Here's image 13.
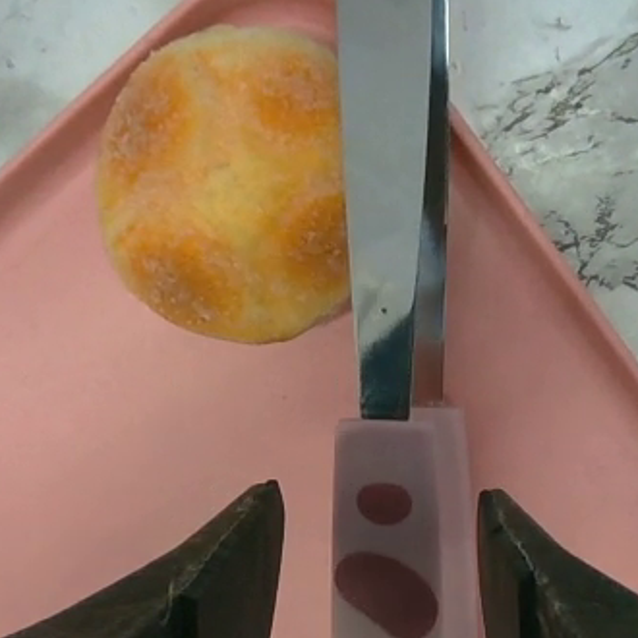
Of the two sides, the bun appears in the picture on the left.
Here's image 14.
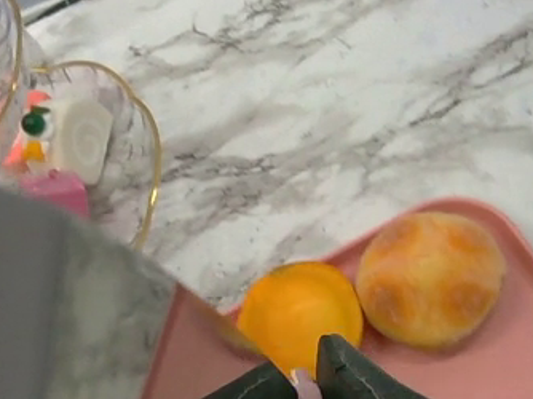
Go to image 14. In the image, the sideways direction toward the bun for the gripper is right.
